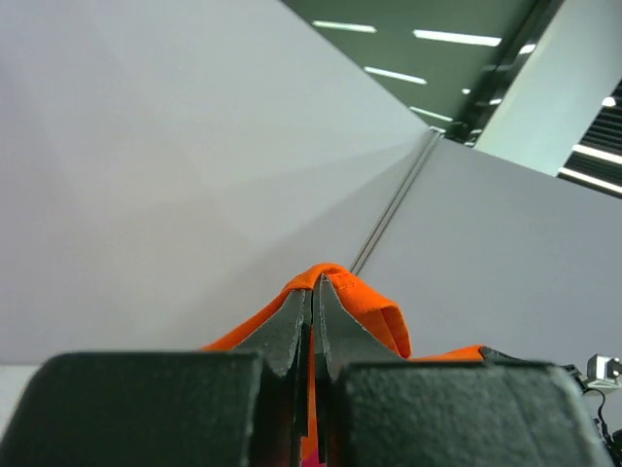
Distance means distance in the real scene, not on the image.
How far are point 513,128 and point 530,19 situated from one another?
1.254ft

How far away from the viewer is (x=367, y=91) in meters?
0.946

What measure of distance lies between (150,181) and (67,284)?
284 millimetres

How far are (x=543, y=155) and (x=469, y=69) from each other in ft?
2.109

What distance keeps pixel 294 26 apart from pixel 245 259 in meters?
0.560

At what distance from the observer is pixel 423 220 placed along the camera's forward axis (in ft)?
3.666

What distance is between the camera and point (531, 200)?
0.929 metres

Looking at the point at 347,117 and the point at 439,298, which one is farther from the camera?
the point at 439,298

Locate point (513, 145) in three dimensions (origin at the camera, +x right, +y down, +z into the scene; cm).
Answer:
(77.5, -35.2, 148.8)

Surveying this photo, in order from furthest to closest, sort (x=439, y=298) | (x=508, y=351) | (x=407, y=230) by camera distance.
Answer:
(x=407, y=230) > (x=439, y=298) > (x=508, y=351)

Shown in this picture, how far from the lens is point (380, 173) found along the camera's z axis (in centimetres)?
110.9

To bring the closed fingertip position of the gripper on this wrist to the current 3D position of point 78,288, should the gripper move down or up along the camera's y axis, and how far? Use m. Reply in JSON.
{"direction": "down", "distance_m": 0.097}

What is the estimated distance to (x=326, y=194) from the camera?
103.9 cm

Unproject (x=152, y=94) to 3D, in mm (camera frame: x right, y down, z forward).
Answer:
(-305, -259, 700)

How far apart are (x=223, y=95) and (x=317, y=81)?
22.1cm

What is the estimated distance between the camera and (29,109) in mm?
620

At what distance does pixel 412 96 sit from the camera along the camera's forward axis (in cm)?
138.9

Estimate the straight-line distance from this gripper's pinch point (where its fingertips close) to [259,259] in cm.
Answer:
89.6

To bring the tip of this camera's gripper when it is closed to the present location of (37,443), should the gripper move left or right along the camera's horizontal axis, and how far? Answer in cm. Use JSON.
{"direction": "left", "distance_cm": 2.0}

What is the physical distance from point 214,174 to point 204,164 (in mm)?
33

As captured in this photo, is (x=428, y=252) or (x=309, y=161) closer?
(x=309, y=161)

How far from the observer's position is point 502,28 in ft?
3.838

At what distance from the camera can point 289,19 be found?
2.481ft

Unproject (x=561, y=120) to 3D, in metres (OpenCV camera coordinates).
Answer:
(1.032, -0.485, 1.590)

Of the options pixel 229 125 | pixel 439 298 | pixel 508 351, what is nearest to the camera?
pixel 229 125

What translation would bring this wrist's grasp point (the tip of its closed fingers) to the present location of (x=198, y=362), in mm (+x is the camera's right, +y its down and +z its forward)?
(-9, -7, -116)

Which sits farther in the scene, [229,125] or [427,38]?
[427,38]
